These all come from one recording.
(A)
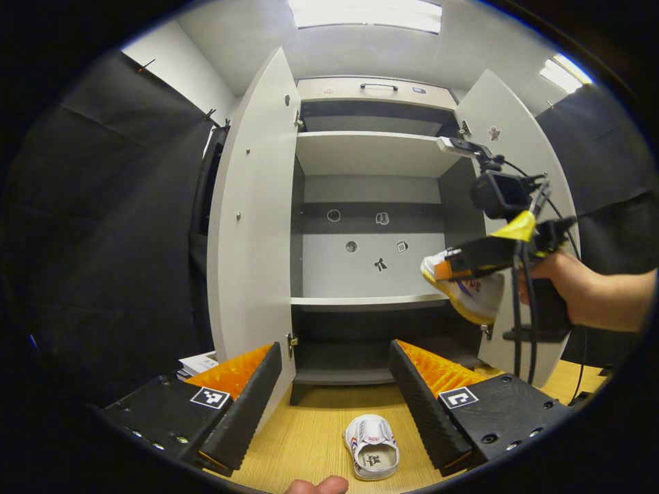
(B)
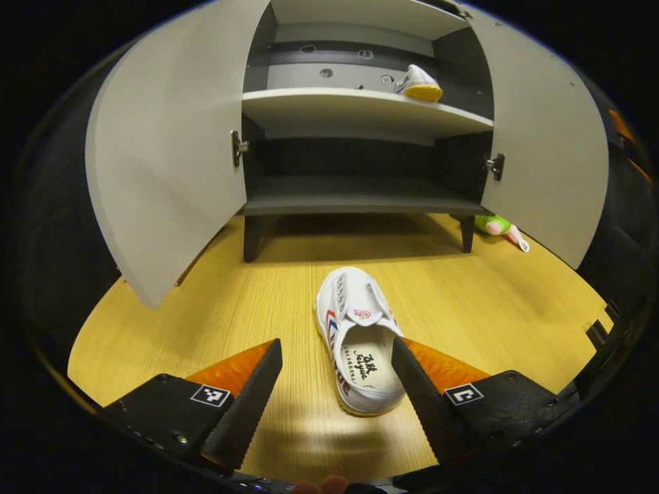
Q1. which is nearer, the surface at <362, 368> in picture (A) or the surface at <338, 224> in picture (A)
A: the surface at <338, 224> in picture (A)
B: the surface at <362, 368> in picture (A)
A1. B: the surface at <362, 368> in picture (A)

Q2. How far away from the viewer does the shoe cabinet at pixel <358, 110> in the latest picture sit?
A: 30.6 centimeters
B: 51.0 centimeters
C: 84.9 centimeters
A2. A: 30.6 centimeters

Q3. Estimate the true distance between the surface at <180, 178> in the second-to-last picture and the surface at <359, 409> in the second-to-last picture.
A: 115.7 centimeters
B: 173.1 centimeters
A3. A: 115.7 centimeters

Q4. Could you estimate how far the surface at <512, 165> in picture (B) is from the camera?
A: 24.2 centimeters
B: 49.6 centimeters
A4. A: 24.2 centimeters

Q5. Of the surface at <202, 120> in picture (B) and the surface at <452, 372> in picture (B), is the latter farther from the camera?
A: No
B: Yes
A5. A: No

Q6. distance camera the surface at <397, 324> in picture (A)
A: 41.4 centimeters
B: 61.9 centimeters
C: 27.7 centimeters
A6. B: 61.9 centimeters

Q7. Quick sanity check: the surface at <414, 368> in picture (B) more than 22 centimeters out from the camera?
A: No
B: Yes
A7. A: No

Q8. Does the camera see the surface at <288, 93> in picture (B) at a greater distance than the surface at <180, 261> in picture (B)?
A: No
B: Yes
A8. B: Yes

